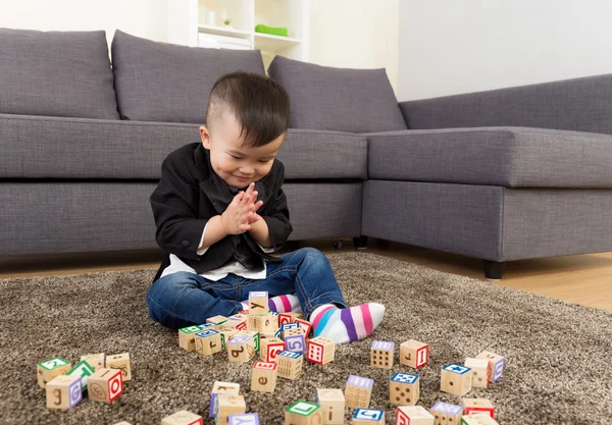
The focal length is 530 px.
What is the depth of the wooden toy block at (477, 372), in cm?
85.8
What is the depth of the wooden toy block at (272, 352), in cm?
92.2
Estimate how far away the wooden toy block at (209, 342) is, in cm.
96.2
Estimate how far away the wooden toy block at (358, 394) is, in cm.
76.5
